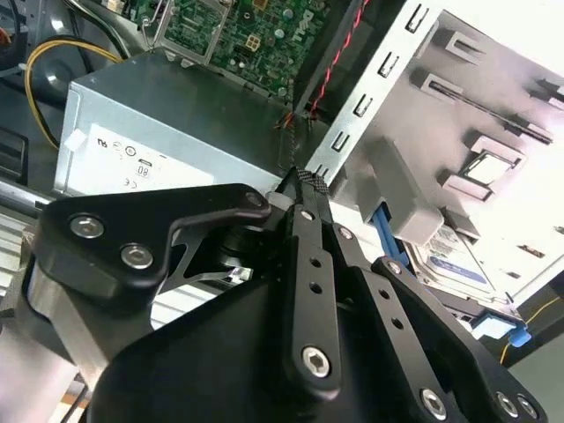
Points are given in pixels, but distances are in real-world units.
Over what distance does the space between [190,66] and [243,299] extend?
268 millimetres

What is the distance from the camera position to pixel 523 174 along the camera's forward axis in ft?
1.248

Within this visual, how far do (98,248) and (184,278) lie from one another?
3.4cm

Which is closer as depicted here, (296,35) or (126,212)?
(126,212)

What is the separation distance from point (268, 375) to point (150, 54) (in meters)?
0.289

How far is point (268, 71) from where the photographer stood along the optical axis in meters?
0.316

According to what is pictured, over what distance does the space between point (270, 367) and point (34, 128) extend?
1.235 ft

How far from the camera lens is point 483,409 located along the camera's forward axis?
7.6cm

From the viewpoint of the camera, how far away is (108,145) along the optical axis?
212 mm

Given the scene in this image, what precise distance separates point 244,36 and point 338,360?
298mm

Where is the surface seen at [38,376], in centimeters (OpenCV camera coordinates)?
(-25.2, 17.4, 36.0)

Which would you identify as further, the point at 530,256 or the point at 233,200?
the point at 530,256

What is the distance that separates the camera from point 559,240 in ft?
1.395

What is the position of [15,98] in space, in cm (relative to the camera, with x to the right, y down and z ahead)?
(-25.4, -10.7, 33.1)

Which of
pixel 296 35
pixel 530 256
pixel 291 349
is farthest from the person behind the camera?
pixel 530 256

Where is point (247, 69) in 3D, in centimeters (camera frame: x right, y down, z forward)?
(-3.0, -12.7, 31.6)

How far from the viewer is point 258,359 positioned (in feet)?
0.223

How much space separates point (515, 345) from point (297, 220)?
0.900 feet

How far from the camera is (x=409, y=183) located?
0.907ft

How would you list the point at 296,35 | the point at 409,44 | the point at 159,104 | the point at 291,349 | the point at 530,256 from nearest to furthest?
the point at 291,349, the point at 409,44, the point at 159,104, the point at 296,35, the point at 530,256

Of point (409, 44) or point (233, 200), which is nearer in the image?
point (233, 200)

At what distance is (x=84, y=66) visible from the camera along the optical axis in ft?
1.084

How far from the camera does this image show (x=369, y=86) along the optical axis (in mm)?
172
